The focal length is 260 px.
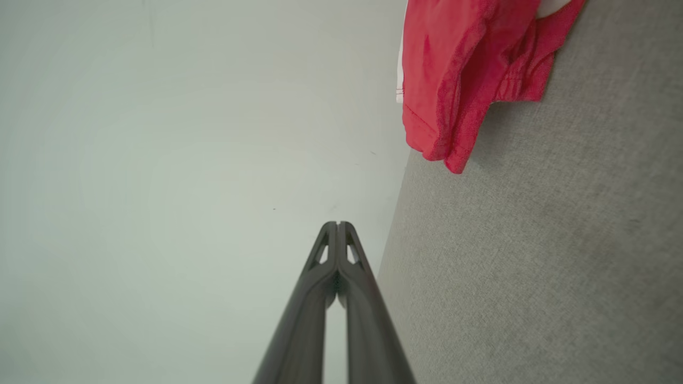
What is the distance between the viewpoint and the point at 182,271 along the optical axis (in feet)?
1.80

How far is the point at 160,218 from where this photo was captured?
20.06 inches

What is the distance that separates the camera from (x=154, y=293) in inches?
21.90
